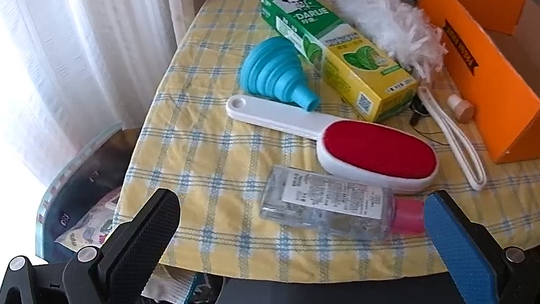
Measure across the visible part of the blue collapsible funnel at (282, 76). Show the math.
True span ~ 5.5 cm
Opposite edges: (276, 99), (292, 44)
Span in pixels = sqrt((292 - 276)**2 + (99 - 44)**2) = 57 px
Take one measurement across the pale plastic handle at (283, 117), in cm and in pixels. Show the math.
True span ~ 9.5 cm
Opposite edges: (226, 102), (325, 128)
Span in pixels = sqrt((325 - 226)**2 + (128 - 102)**2) = 102 px
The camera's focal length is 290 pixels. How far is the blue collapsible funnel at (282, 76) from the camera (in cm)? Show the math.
Distance = focal length * true span / span in pixels = 290 * 5.5 / 57 = 28.0 cm
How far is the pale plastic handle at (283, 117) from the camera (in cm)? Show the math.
Distance = focal length * true span / span in pixels = 290 * 9.5 / 102 = 27.0 cm
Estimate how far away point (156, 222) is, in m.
0.083
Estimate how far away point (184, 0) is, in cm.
40.5
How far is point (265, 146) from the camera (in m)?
0.254
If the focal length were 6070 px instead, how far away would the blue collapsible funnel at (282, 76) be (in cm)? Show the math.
Distance = focal length * true span / span in pixels = 6070 * 5.5 / 57 = 585.7 cm
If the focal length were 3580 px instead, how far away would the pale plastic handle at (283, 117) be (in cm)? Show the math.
Distance = focal length * true span / span in pixels = 3580 * 9.5 / 102 = 333.4 cm
